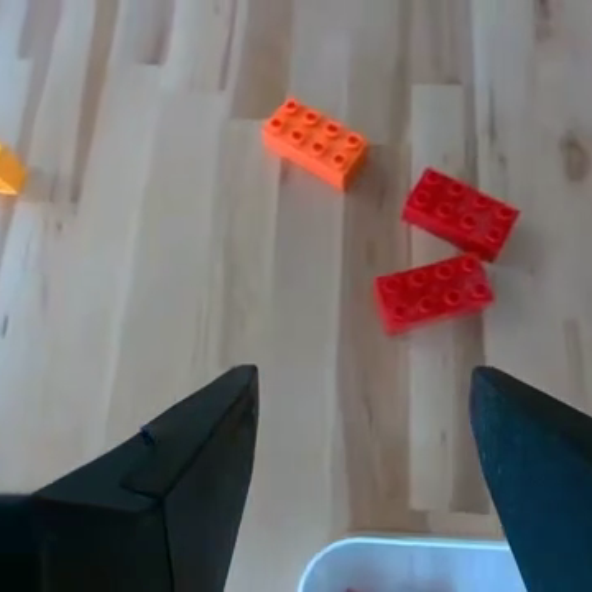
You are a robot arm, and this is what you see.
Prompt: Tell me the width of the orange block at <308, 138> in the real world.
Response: 3.5 cm.

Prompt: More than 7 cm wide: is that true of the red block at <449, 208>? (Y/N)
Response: N.

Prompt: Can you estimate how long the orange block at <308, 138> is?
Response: 6.7 cm.

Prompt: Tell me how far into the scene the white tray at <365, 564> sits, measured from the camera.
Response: 29.1 cm.

